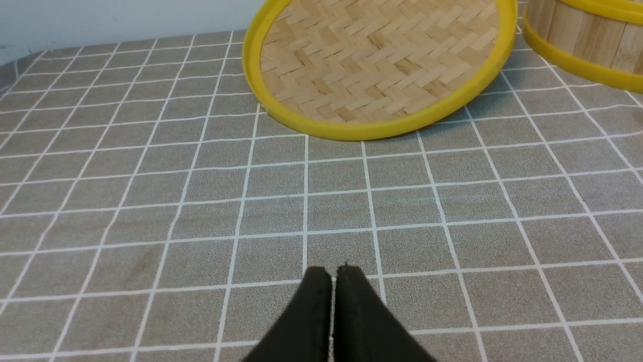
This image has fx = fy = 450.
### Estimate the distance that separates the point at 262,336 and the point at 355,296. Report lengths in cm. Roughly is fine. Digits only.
18

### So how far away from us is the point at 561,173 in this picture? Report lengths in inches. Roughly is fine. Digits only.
13

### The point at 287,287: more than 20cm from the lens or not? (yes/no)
Yes.

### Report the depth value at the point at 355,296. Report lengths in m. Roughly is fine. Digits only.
0.10

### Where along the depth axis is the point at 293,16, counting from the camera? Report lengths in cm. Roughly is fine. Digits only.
49

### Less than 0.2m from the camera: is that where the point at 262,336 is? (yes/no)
No.

